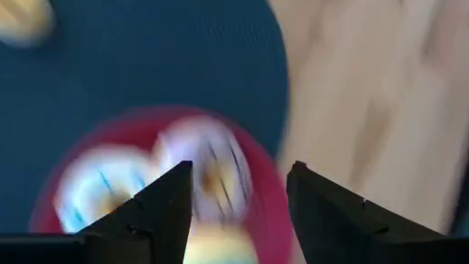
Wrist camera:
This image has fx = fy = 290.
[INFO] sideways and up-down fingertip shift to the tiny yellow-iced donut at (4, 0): left 18.0cm and up 7.2cm
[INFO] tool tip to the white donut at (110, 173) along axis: 10.9cm
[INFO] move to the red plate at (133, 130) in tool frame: left 8.5cm, down 3.4cm and forward 14.0cm
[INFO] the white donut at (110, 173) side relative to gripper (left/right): left
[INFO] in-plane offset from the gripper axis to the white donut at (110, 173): left 9.7cm and down 5.9cm
